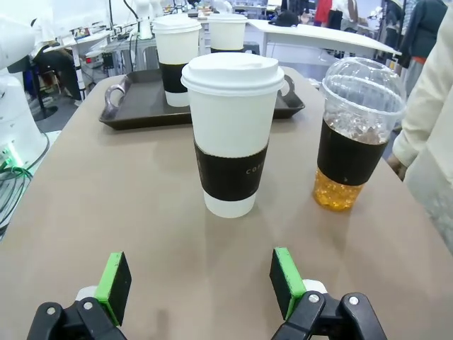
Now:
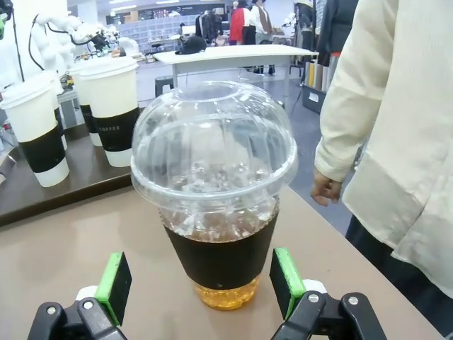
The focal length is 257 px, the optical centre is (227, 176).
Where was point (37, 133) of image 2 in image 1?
[183, 60]
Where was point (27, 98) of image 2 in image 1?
[183, 30]
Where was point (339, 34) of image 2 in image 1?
[423, 40]
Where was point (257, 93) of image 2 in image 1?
[393, 72]
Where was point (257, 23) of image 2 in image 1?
[345, 10]
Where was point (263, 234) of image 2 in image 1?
[380, 148]
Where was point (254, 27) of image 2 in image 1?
[341, 13]
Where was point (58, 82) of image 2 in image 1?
[149, 28]
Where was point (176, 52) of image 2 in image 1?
[269, 22]
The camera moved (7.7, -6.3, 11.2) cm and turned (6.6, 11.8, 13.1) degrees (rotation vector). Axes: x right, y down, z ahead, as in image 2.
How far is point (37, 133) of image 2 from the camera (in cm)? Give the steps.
In image 1: (183, 60)
Lens distortion: too large to triangulate
Depth by eye ≈ 30.5 cm
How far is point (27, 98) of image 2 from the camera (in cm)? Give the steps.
In image 1: (183, 30)
Lens distortion: too large to triangulate
Depth by eye ≈ 26.9 cm
